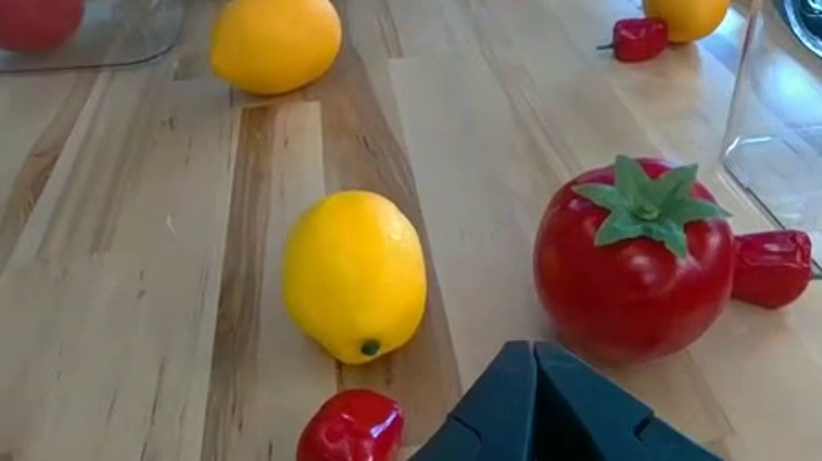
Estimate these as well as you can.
the yellow lemon @ (x=354, y=260)_width ... 0.048 meters
object width the tomato @ (x=634, y=299) ... 0.066 meters
camera depth of the yellow lemon @ (x=354, y=260) ... 0.198 meters
depth to the tomato @ (x=634, y=299) ... 0.185 meters
